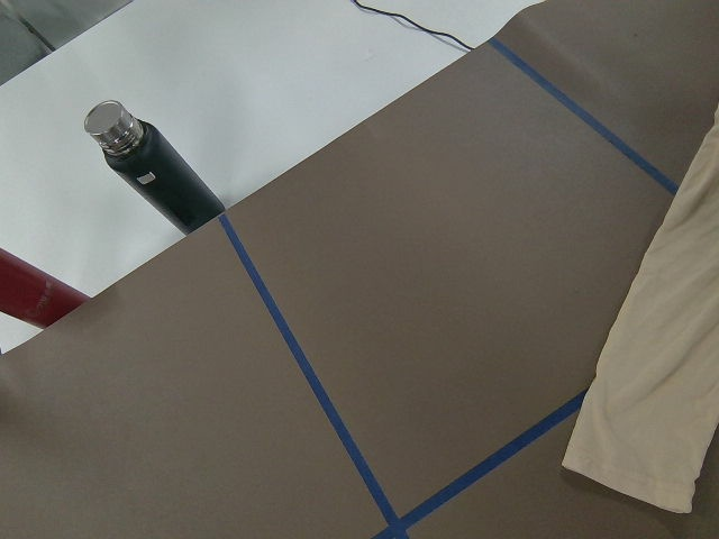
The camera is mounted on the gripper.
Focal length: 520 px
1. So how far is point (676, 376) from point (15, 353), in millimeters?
700mm
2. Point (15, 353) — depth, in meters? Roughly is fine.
0.62m
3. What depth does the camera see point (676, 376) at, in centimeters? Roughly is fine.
44cm
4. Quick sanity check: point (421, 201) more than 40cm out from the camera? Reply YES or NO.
YES
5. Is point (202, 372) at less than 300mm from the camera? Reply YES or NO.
NO
